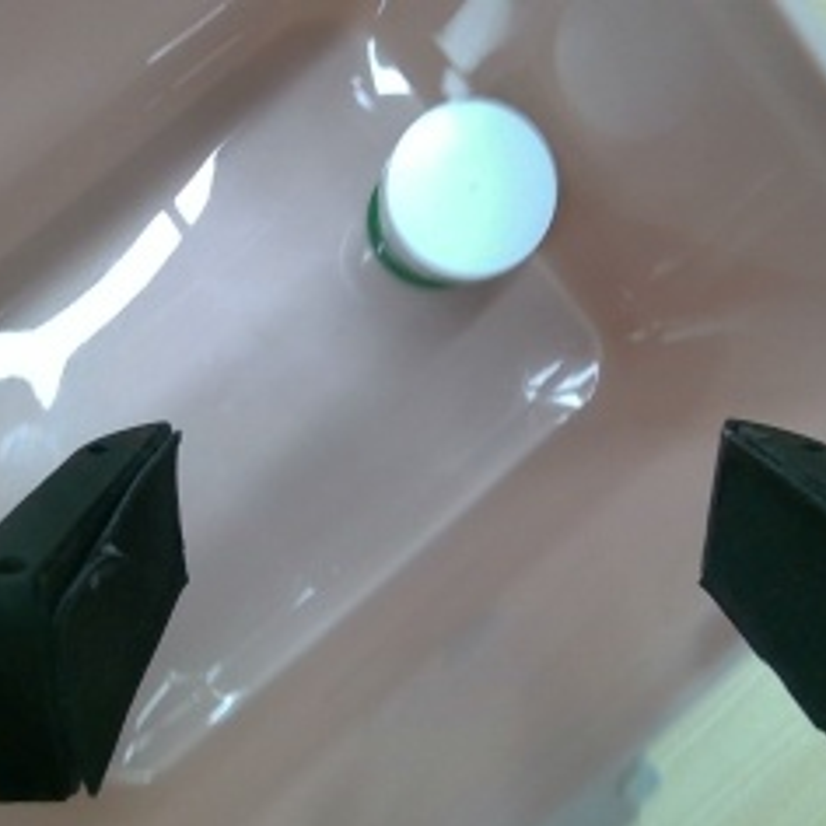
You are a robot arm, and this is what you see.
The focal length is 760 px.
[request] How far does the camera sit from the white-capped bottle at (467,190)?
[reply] About 0.175 metres from the camera.
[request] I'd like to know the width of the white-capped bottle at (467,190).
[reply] 0.042 metres
